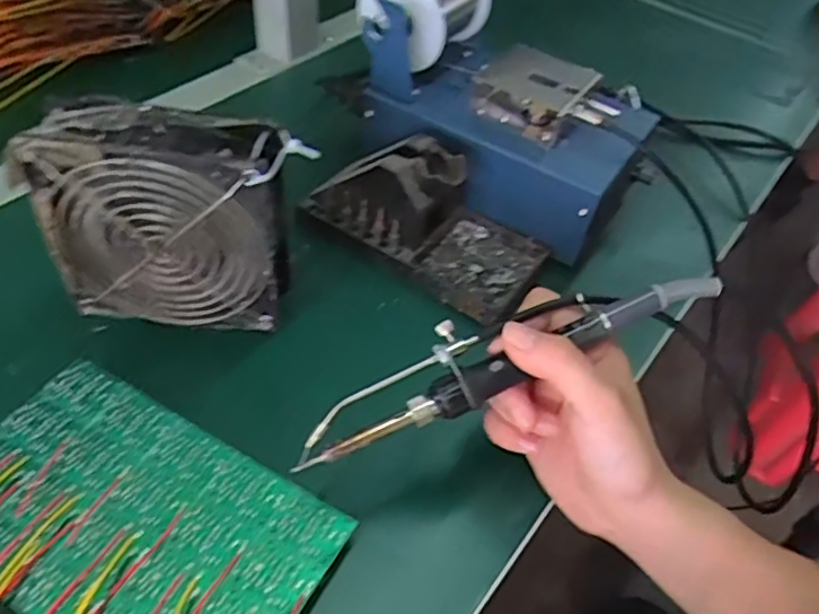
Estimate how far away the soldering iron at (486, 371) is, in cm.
31.0
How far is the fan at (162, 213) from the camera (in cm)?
35.9
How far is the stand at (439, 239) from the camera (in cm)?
43.0
